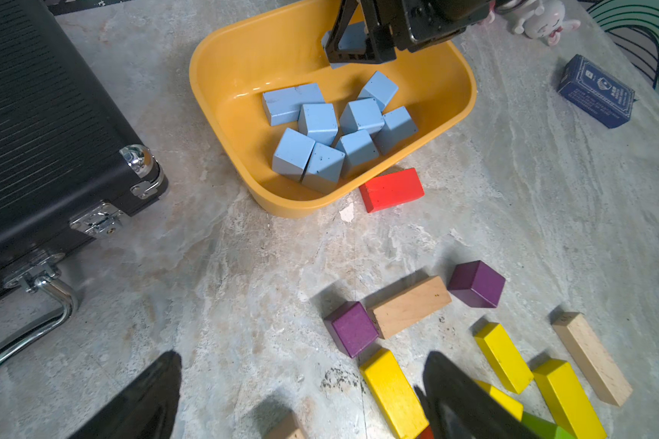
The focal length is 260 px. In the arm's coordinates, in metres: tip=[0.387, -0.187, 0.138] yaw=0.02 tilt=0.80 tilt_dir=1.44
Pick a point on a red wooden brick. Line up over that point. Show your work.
Red wooden brick: at (393, 189)
Going straight down, the gripper lands at: (278, 329)
Gap right in the image ≈ 0.112 m
Gap up in the image ≈ 0.122 m
Image right, in the arm's axes = (cos(yaw), sin(yaw)) = (cos(0.02), sin(0.02)) = (1.000, 0.020)
Image up, in the arm's axes = (-sin(yaw), cos(yaw)) = (-0.020, 1.000)
Move = gap right * image right + gap up * image up = 0.112 * (1.000, 0.020) + 0.122 * (-0.020, 1.000) = (0.110, 0.124) m
Goal = tip + move = (0.387, -0.187) + (0.110, 0.124) = (0.497, -0.063) m
Length of the move = sqrt(0.110^2 + 0.124^2) = 0.166 m
Lined up before the move (within 0.02 m)? 0.166 >= 0.02, so no
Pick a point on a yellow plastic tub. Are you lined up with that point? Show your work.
Yellow plastic tub: at (261, 54)
Going straight down, the gripper lands at: (278, 329)
Gap right in the image ≈ -0.025 m
Gap up in the image ≈ 0.241 m
Image right, in the arm's axes = (cos(yaw), sin(yaw)) = (cos(0.02), sin(0.02)) = (1.000, 0.020)
Image up, in the arm's axes = (-sin(yaw), cos(yaw)) = (-0.020, 1.000)
Move = gap right * image right + gap up * image up = -0.025 * (1.000, 0.020) + 0.241 * (-0.020, 1.000) = (-0.030, 0.240) m
Goal = tip + move = (0.387, -0.187) + (-0.030, 0.240) = (0.357, 0.053) m
Length of the move = sqrt((-0.030)^2 + 0.240^2) = 0.242 m
Lined up (within 0.02 m)? 0.242 >= 0.02, so no
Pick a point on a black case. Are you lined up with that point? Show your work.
Black case: at (36, 130)
Going straight down, the gripper lands at: (278, 329)
Gap right in the image ≈ -0.167 m
Gap up in the image ≈ 0.120 m
Image right, in the arm's axes = (cos(yaw), sin(yaw)) = (cos(0.02), sin(0.02)) = (1.000, 0.020)
Image up, in the arm's axes = (-sin(yaw), cos(yaw)) = (-0.020, 1.000)
Move = gap right * image right + gap up * image up = -0.167 * (1.000, 0.020) + 0.120 * (-0.020, 1.000) = (-0.169, 0.117) m
Goal = tip + move = (0.387, -0.187) + (-0.169, 0.117) = (0.218, -0.070) m
Length of the move = sqrt((-0.169)^2 + 0.117^2) = 0.206 m
Lined up (within 0.02 m)? 0.206 >= 0.02, so no
